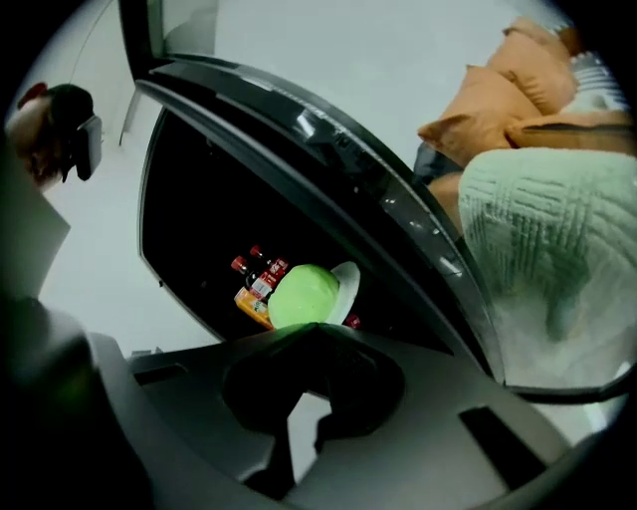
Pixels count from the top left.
How far from the spot at (247, 275) is the spot at (263, 272)? (Unit: millimeters) -> 33 mm
What's the distance to the spot at (263, 272) from the camera position? (Unit: millimeters) -> 276 mm
Estimate the camera's range to the spot at (247, 275). (Unit: millimeters) -> 273 mm
